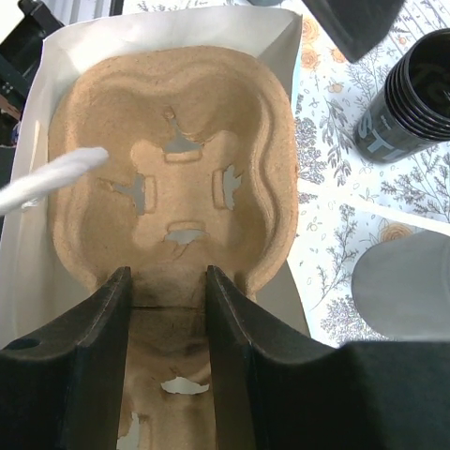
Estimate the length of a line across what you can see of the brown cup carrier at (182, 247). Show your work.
True size ≈ 9.3 cm
Edges: (55, 247), (289, 247)
Apparent size = 289 - 55 = 234 px
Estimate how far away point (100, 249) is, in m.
0.162
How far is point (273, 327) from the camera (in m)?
0.085
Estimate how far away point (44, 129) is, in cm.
15.2
